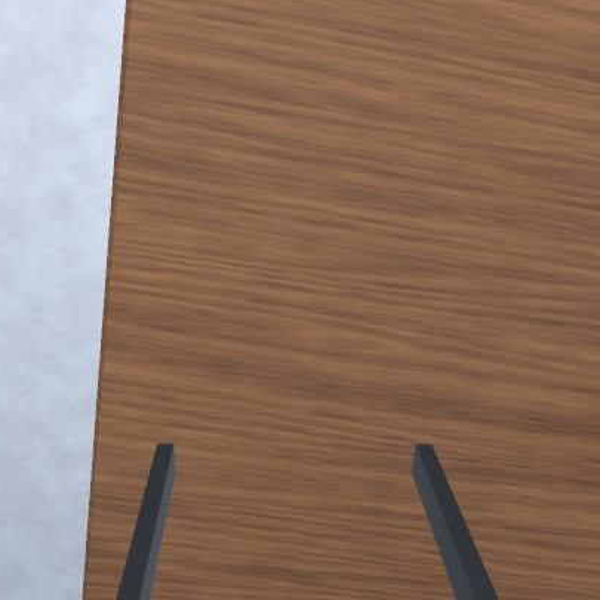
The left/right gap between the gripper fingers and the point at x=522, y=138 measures 6.6 cm to the right.
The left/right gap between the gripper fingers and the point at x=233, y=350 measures 1.8 cm to the left.
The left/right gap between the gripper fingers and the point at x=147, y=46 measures 3.9 cm to the left.
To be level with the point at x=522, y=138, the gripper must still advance 3.9 cm.
